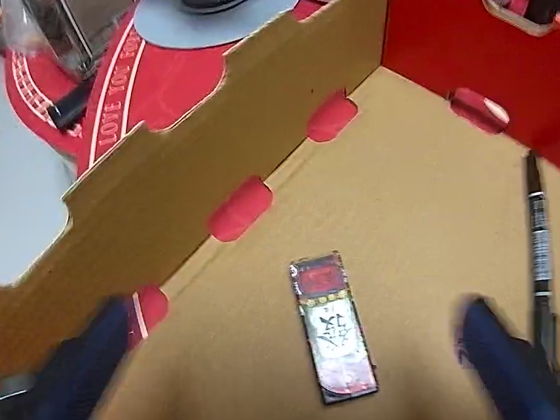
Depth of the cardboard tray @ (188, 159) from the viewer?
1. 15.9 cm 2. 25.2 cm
1
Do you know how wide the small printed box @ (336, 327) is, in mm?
24 mm
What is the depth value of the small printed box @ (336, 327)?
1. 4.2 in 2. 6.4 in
2
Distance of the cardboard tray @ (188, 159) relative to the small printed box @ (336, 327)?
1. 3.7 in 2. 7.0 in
1
